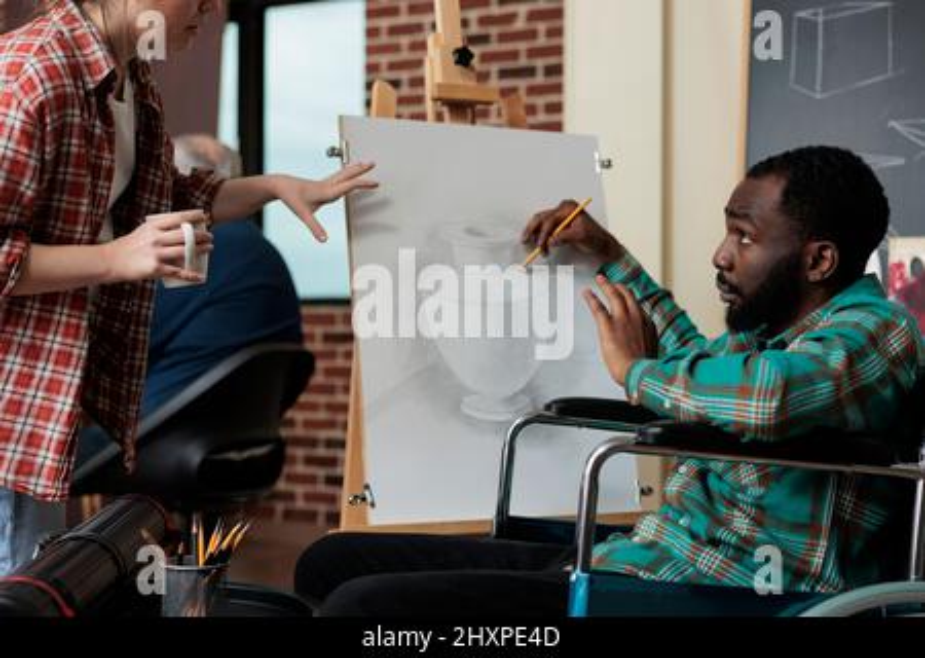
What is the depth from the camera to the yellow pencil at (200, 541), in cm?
327.8
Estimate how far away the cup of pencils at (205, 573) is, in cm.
319.5
